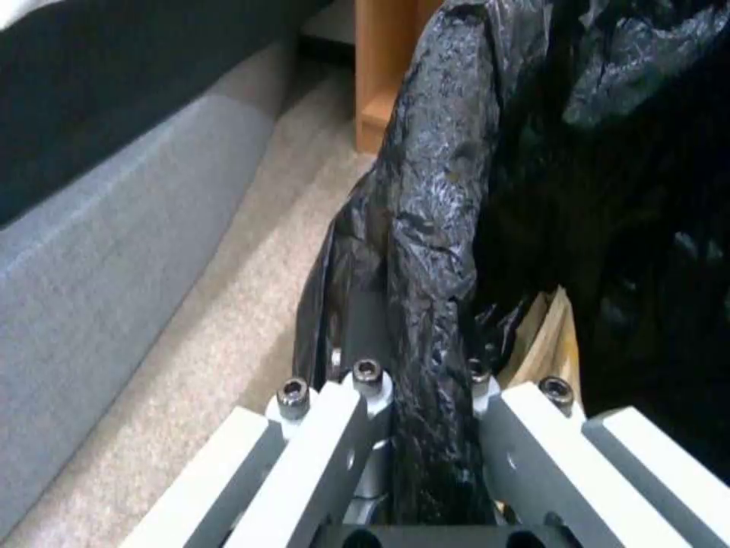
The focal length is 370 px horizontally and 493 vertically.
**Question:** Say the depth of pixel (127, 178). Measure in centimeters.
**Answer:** 40.2 cm.

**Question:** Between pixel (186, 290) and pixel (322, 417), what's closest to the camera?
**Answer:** Pixel (322, 417).

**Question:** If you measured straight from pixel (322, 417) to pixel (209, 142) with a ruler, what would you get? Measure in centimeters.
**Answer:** 52.3 cm.

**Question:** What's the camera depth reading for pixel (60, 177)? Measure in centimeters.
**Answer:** 35.0 cm.

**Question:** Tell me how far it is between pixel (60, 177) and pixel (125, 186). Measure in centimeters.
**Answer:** 5.9 cm.

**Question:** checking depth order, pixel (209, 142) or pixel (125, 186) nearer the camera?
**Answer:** Pixel (125, 186).

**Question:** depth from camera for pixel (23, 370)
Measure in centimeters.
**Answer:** 33.3 cm.

